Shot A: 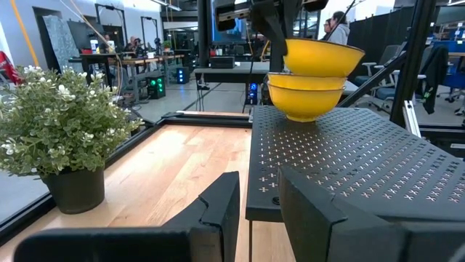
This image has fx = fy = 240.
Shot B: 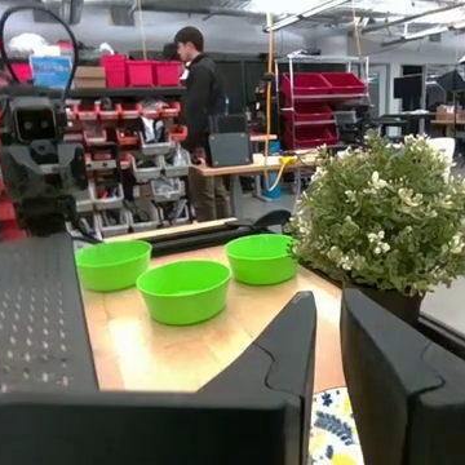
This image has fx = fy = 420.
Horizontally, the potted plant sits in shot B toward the right.
